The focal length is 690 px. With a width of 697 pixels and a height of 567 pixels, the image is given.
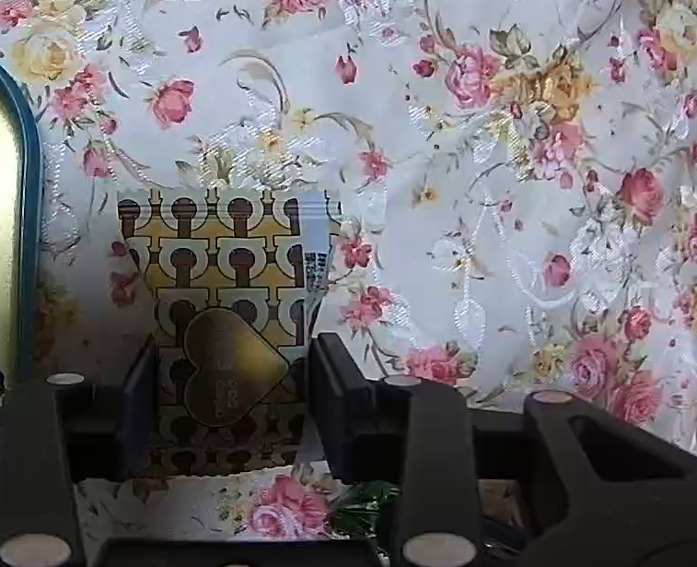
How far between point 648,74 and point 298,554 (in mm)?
287

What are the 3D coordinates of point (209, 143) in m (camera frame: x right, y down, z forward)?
(-0.047, -0.047, 0.225)

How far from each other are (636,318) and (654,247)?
0.033m

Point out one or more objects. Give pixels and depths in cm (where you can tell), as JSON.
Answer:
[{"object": "teal-rimmed gold tin", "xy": [26, 178], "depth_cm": 18.5}, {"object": "gold-and-brown patterned snack packet", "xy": [227, 325]}]

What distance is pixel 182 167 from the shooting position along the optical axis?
222 mm

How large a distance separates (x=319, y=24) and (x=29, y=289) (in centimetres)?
13.7

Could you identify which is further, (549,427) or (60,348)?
(60,348)

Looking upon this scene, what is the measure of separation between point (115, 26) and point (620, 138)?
0.209 meters

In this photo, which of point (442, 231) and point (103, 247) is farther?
point (442, 231)

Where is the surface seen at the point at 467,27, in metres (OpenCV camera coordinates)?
(0.049, -0.099, 0.256)

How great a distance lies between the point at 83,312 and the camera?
214mm

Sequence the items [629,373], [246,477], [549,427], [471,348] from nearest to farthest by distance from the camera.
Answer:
[549,427]
[246,477]
[471,348]
[629,373]

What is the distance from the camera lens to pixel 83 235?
0.697ft

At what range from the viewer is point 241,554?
0.066m

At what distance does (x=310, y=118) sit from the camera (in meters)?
0.236

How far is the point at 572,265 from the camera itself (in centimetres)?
27.3

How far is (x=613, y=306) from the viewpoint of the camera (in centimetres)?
28.6

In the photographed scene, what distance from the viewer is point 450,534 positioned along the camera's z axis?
7.1cm
